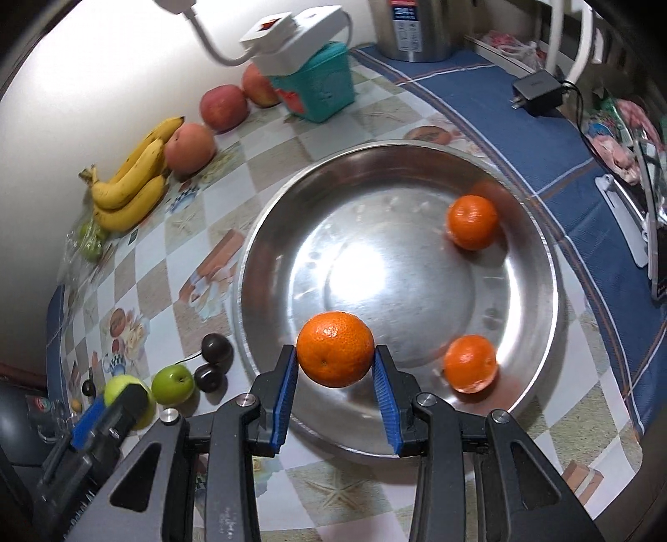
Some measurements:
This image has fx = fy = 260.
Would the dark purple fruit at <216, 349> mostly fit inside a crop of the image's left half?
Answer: yes
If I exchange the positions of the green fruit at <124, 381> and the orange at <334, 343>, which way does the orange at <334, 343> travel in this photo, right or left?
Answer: left
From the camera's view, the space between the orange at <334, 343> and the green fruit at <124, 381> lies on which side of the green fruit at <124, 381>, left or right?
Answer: right
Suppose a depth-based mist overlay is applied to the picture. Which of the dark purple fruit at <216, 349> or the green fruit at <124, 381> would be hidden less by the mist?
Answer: the green fruit
